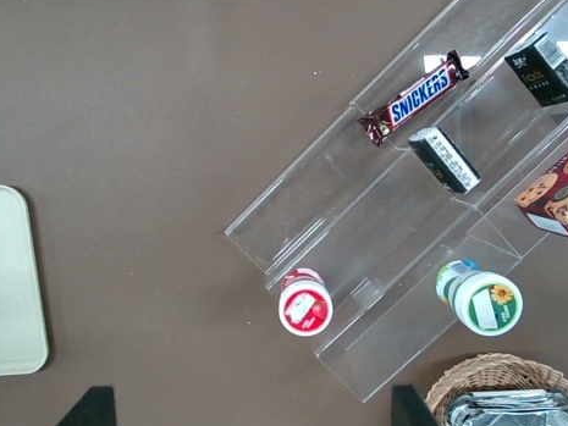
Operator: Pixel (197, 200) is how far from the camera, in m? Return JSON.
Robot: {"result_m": 0.628}
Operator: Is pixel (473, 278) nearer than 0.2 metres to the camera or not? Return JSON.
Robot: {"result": false}
